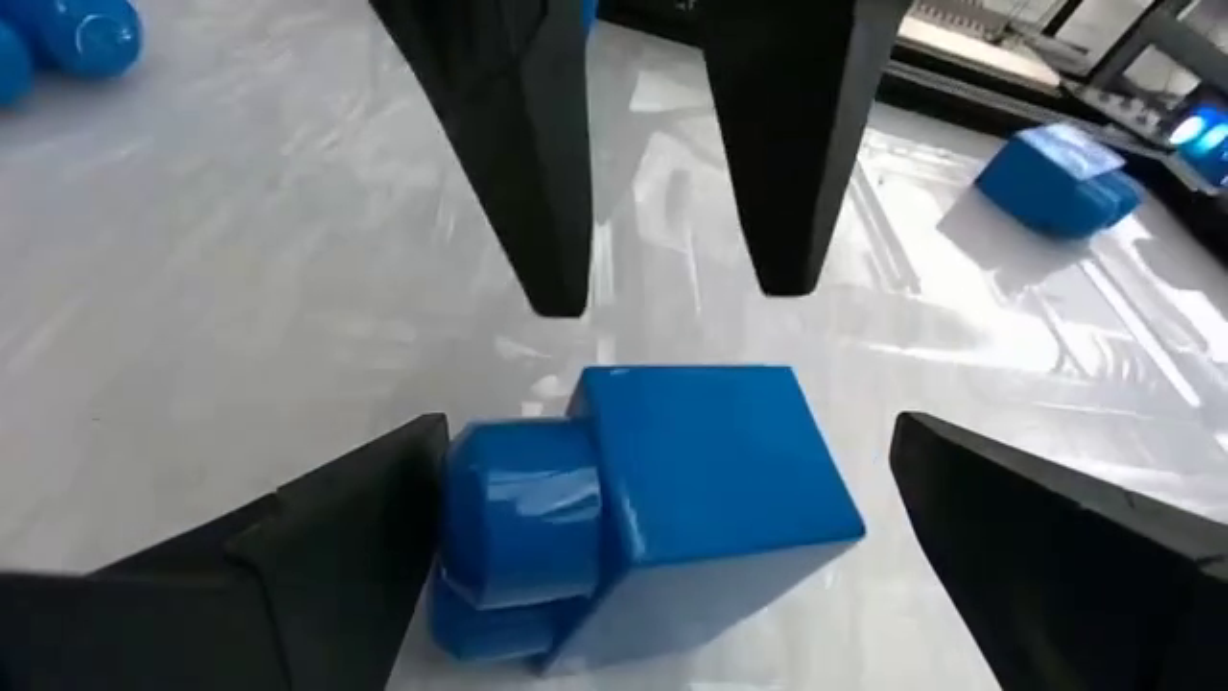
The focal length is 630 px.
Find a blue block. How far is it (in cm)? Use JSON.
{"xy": [645, 511], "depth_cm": 8.2}
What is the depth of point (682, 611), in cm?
10.0
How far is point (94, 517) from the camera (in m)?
0.12
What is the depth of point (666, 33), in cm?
34.9
